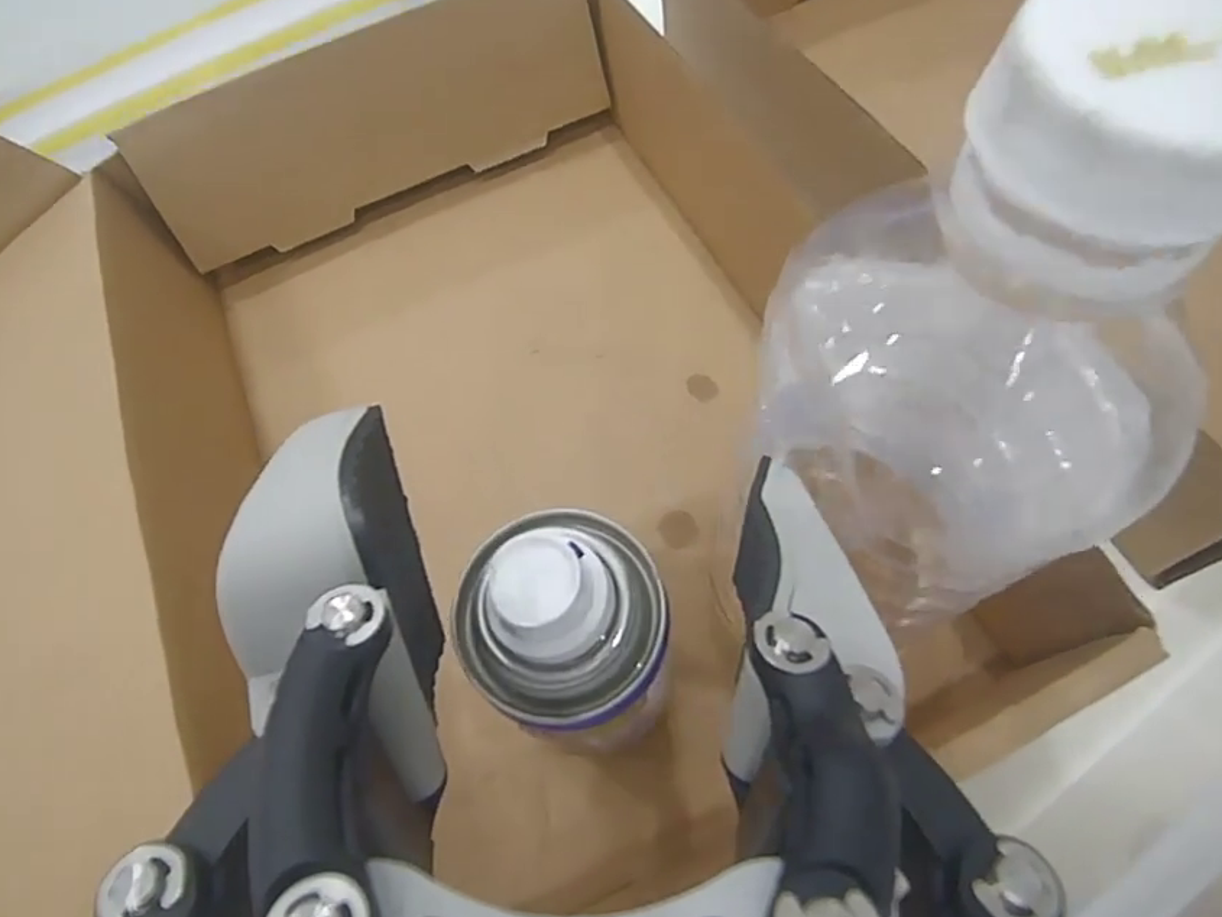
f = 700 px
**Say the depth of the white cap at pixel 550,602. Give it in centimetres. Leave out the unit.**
11.6

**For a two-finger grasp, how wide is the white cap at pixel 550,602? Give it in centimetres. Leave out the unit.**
2.2

